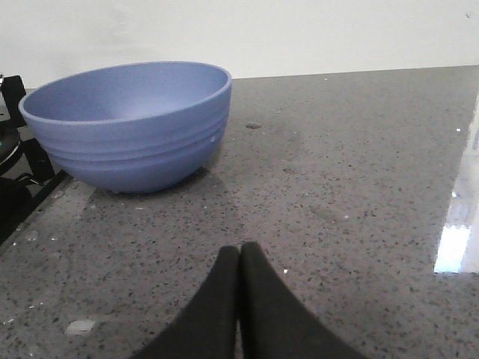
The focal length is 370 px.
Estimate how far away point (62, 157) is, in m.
0.23
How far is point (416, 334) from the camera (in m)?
0.16
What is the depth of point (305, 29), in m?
0.52
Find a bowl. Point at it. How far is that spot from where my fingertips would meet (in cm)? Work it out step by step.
Where the fingertips would meet: at (244, 271), depth ≈ 11.7 cm
Bowl: at (133, 127), depth ≈ 20.9 cm
Ahead = object depth - fingertip depth = 20.9 - 11.7 = 9.2 cm
Right of the fingertips ≈ -6.2 cm
Down from the fingertips ≈ -5.7 cm
Straight-line distance = √(ahead² + right² + down²) = √(9.2² + (-6.2)² + (-5.7)²) = 12.5 cm
